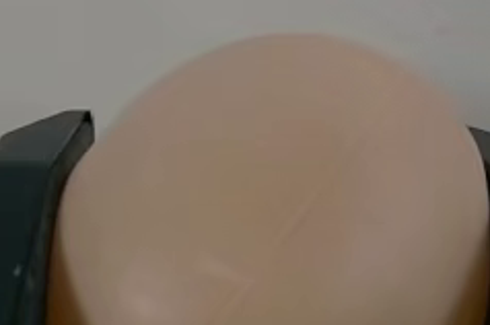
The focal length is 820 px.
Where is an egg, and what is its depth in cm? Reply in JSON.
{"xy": [268, 276], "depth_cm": 6.4}
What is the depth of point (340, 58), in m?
0.081
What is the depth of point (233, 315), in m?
0.063
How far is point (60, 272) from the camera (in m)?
0.069
